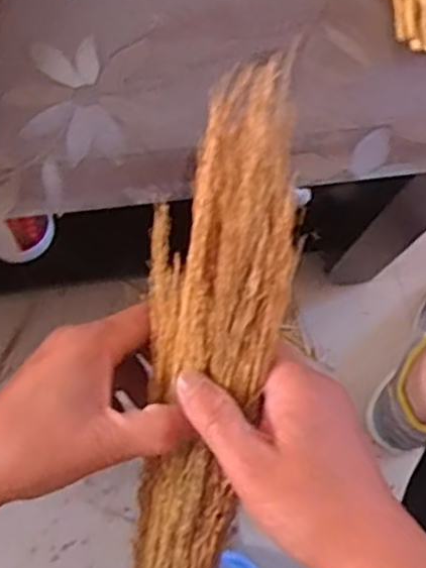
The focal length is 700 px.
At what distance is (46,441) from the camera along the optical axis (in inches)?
12.64

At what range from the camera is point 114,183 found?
42.6 centimetres

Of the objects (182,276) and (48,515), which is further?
(48,515)

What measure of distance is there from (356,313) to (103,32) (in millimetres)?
562

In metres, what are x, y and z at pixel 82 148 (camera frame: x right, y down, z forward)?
(-0.082, -0.085, 0.424)

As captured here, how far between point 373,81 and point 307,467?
269 millimetres

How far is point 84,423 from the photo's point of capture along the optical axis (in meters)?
0.330

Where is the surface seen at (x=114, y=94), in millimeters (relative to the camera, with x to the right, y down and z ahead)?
(-64, -124, 439)

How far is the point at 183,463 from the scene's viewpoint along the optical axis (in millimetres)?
353

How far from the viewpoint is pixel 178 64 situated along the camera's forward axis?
0.449 metres

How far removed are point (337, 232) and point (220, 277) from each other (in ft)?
1.722

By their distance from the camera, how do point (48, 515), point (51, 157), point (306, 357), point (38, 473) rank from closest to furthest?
point (38, 473) < point (51, 157) < point (48, 515) < point (306, 357)

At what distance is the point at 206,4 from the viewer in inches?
18.02

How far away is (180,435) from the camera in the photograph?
0.347 m

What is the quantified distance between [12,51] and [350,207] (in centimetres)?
49.5

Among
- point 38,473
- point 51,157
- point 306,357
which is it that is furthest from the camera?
point 306,357

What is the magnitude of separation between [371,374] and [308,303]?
116mm

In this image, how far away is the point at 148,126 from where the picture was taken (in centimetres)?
43.5

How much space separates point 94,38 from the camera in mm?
445

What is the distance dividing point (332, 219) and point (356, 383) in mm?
210

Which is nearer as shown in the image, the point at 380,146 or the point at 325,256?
the point at 380,146

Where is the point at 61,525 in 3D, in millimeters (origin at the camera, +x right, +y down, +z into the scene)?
(-175, 273, 816)

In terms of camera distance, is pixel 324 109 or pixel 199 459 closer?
pixel 199 459
